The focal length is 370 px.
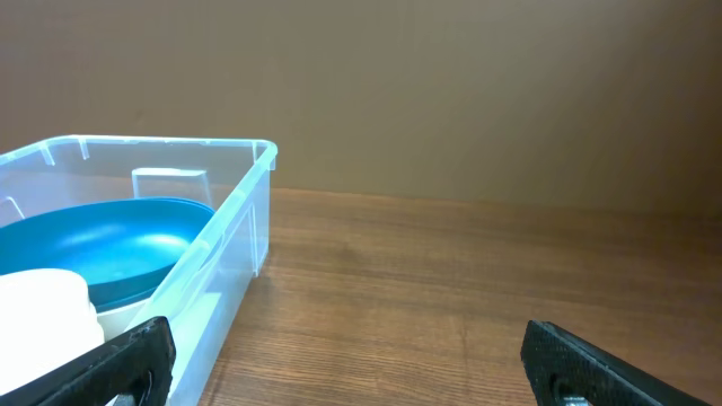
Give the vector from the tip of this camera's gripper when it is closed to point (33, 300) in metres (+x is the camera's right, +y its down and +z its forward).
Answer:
(-0.172, 0.018, 0.098)

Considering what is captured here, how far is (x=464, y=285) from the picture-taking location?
410 millimetres

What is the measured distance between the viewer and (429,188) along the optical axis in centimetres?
62.5

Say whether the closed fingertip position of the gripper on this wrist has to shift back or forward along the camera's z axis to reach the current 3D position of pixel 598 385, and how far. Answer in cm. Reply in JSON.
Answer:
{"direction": "back", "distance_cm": 2.6}

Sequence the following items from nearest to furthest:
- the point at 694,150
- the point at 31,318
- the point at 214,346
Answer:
the point at 31,318 < the point at 214,346 < the point at 694,150

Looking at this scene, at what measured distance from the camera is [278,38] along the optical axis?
546 mm

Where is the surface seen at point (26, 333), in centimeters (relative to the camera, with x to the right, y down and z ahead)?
(-16.0, 6.4, 17.5)

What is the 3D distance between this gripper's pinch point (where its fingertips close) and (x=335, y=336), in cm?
26.0

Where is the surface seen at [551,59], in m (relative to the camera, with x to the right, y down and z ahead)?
(0.276, -0.203, 0.518)

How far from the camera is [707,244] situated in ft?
1.67

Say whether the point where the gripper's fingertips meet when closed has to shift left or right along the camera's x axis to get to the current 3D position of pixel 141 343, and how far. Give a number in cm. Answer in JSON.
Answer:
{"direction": "left", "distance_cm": 4.8}

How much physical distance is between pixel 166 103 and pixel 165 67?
0.193 feet

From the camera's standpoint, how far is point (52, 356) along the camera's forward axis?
0.553ft

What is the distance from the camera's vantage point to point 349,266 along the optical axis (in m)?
0.44

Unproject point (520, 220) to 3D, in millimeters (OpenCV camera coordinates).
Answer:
(249, 29, 557)

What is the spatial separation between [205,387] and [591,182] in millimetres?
611

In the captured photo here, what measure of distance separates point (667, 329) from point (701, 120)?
1.189 feet

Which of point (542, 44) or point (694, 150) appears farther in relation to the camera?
point (694, 150)

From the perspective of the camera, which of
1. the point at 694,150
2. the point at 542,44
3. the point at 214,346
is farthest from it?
the point at 694,150

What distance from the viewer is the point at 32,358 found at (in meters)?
0.17

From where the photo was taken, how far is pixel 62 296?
19.6 cm

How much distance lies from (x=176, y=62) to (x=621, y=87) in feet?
2.21

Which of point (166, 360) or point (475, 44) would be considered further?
point (475, 44)

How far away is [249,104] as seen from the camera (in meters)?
0.59

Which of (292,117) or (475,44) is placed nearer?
(475,44)

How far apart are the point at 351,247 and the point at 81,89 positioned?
54.0 centimetres

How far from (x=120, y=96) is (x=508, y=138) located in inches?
25.30
